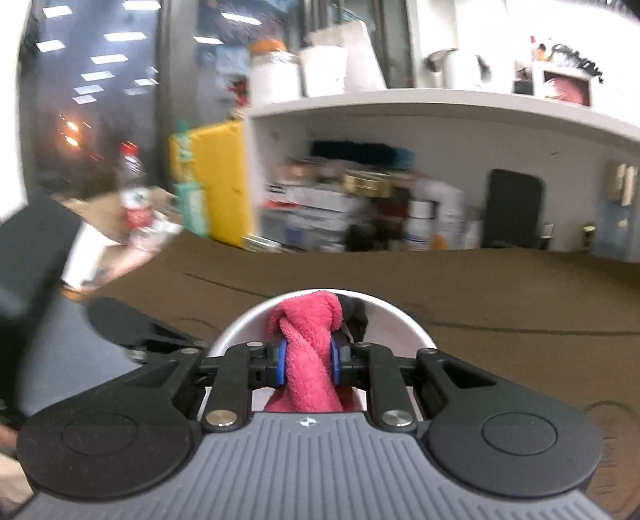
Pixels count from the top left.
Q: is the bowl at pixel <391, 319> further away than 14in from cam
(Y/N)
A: N
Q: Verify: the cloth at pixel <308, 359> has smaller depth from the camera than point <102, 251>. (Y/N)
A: Y
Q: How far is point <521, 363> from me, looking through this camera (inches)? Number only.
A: 7.6
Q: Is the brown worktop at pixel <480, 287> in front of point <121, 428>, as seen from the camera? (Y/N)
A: N
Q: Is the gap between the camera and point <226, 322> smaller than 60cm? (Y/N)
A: Y
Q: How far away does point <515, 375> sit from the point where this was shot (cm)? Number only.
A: 18.9
